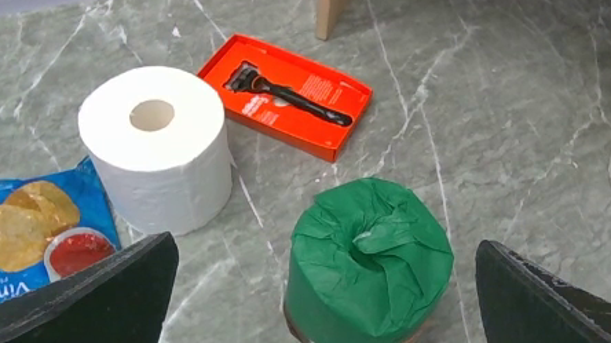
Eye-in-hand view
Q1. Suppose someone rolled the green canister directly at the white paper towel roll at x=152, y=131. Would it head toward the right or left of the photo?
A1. left

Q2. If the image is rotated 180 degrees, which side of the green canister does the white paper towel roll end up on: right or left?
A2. right

